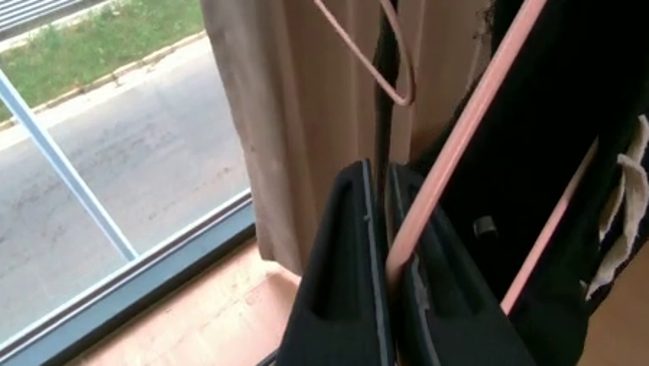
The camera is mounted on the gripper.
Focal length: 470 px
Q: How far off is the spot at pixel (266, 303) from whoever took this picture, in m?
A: 1.37 m
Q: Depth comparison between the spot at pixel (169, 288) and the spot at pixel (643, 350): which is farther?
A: the spot at pixel (169, 288)
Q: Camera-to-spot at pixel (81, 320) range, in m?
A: 1.33 m
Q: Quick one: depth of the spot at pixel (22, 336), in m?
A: 1.30 m
